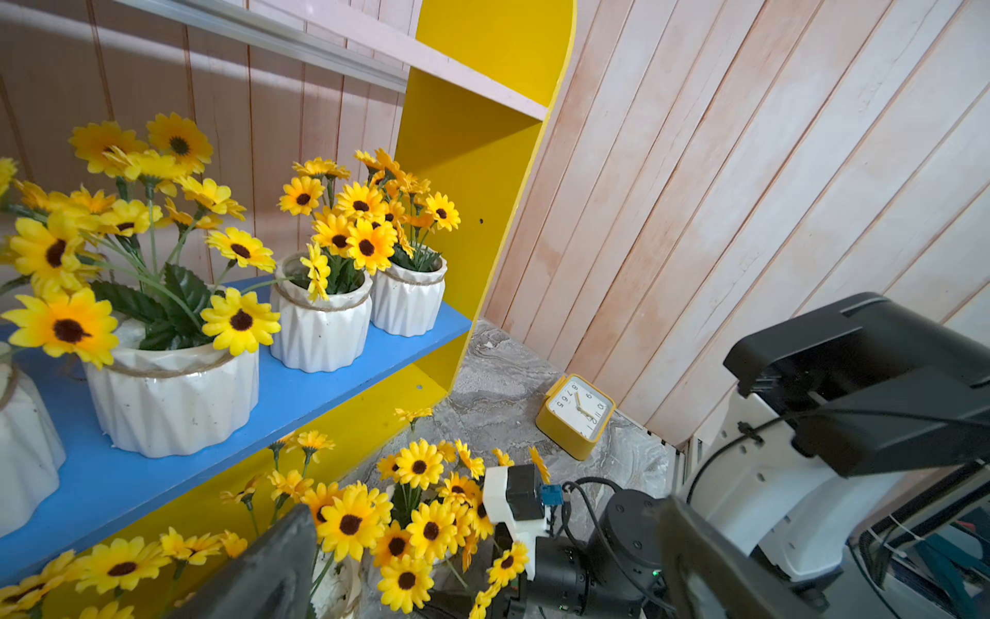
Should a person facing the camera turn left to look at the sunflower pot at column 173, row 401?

No.

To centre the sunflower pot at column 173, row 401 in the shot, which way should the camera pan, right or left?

Left.

